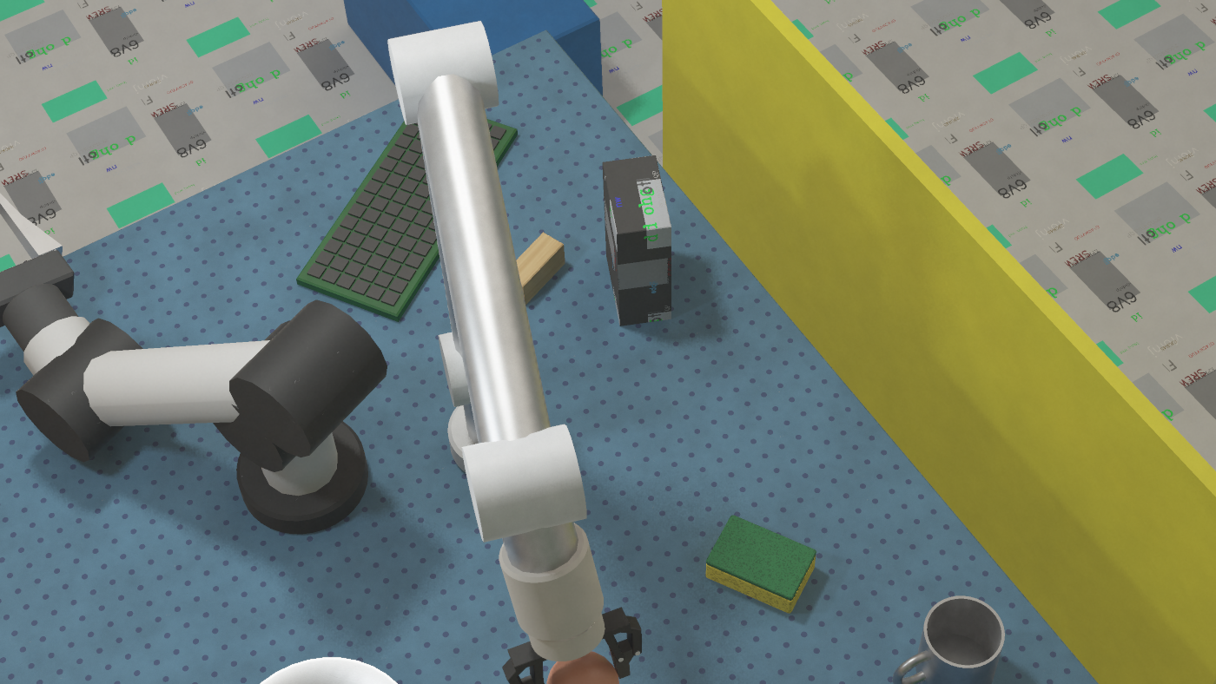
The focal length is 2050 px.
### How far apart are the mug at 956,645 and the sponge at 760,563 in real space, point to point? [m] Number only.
0.21

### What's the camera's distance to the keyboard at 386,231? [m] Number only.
2.34

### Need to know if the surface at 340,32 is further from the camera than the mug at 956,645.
Yes

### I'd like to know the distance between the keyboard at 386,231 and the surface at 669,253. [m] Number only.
0.36

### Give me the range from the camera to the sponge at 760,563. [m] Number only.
2.06

